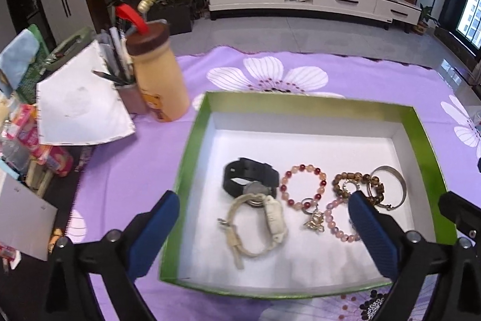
[request] If the brown cap @ (138, 44) were nudged slightly to the left from the camera's view, would the brown cap @ (138, 44) and the black watch end up further apart or closer together?
[reply] further apart
[request] If the black watch were moved slightly rightward in the frame, would it get farther from the brown cap @ (138, 44) in the image?
[reply] yes
[request] Suppose the image is mirrored top-to-bottom; is the brown cap @ (138, 44) then positioned higher in it than the black watch?
[reply] no
